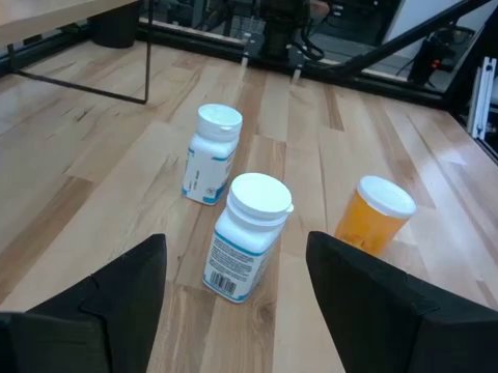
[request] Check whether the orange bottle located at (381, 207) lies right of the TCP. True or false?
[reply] True.
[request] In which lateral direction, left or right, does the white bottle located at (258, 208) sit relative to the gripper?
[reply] right
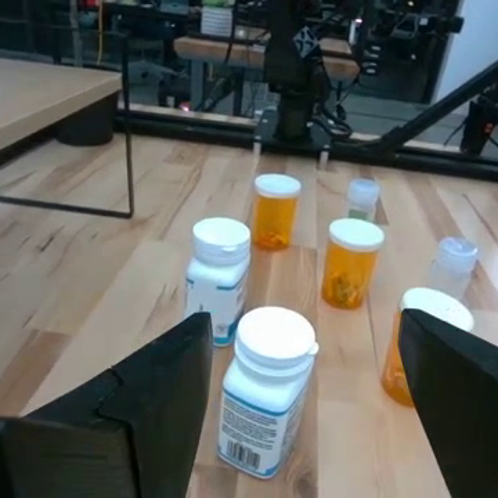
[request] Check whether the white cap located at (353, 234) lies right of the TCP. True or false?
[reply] True.
